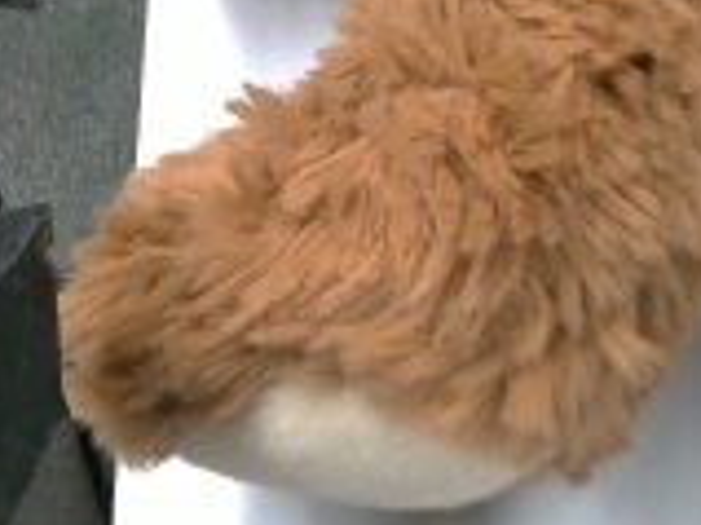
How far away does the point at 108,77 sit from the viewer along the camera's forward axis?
114.7cm

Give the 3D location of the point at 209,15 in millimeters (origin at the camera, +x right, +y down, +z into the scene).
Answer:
(-34, -60, 227)

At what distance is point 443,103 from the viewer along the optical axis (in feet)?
0.360

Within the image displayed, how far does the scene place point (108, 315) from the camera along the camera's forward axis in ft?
0.350

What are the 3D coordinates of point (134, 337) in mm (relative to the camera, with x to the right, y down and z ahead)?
(-24, 8, 107)

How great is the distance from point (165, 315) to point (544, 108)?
50 mm

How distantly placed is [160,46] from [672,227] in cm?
14.7

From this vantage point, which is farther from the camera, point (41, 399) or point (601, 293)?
point (601, 293)

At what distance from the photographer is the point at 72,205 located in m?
1.062

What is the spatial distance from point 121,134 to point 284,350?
1036 millimetres

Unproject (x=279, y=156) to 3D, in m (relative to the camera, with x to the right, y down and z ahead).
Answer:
(-0.008, -0.013, 0.114)

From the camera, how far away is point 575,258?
0.110 m

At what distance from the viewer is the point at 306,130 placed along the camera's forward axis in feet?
0.377

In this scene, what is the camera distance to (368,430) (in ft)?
0.366

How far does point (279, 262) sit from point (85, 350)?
0.081 feet

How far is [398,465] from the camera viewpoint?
0.375 feet

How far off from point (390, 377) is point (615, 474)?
70 mm

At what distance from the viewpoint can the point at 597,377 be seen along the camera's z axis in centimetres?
11.4

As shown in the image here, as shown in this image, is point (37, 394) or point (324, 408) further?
point (324, 408)
